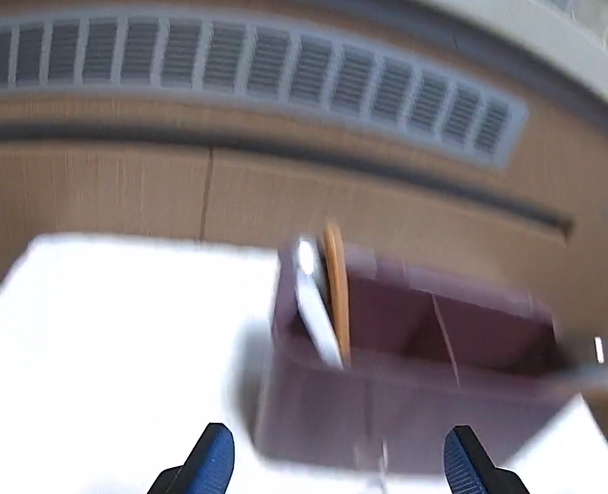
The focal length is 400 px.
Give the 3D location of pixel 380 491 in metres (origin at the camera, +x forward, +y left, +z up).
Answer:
(0.213, -0.047, -0.150)

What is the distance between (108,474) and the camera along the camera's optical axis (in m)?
0.181

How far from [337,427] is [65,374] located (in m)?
0.186

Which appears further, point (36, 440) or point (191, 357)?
point (191, 357)

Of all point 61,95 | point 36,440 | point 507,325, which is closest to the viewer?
point 36,440

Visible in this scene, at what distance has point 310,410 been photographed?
0.603ft

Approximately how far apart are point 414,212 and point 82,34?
369 mm

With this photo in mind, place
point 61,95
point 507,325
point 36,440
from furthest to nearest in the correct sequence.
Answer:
point 61,95 > point 507,325 > point 36,440

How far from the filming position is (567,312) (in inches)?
20.55

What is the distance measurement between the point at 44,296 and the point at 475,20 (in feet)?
1.407

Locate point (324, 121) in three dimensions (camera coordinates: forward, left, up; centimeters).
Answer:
(35.2, -1.7, 11.4)

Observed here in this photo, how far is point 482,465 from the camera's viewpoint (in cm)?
7.8

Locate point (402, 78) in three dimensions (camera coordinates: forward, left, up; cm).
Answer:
(33.5, -8.4, 15.6)

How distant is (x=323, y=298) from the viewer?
212 mm

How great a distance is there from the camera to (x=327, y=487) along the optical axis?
0.686 ft

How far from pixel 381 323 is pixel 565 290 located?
0.415m

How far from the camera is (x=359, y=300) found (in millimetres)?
238

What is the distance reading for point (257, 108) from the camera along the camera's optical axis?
1.117ft

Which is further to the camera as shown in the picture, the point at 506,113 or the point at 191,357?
the point at 506,113

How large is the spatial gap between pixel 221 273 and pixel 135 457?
197 mm

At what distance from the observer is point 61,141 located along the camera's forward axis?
328 millimetres

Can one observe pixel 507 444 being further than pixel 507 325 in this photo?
No

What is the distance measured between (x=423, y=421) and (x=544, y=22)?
1.164 ft
